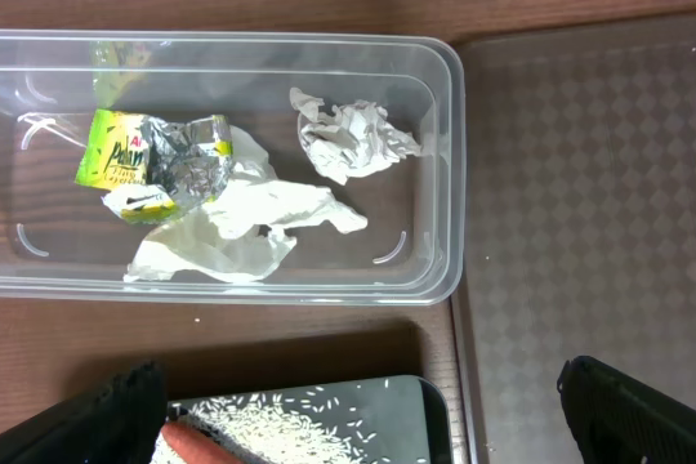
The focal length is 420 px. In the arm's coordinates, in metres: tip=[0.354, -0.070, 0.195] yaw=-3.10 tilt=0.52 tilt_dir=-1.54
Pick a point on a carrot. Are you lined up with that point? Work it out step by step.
Carrot: pixel (181, 437)
Where the gripper would land: (357, 297)
Gap right in the picture ~ -0.119 m
Gap up in the picture ~ -0.094 m
Picture right, in the arm's axes = (cos(yaw), sin(yaw)) = (cos(-3.10), sin(-3.10)) = (-0.999, -0.042)
Picture up, in the arm's axes = (-sin(yaw), cos(yaw)) = (0.042, -0.999)
Move = gap right * picture right + gap up * picture up = -0.119 * (-0.999, -0.042) + (-0.094) * (0.042, -0.999) = (0.115, 0.099) m
Target = tip + move = (0.354, -0.070) + (0.115, 0.099) = (0.469, 0.029) m
Length of the move = sqrt(0.115**2 + 0.099**2) = 0.152 m
Lined up (within 0.02 m)? 0.152 >= 0.02, so no
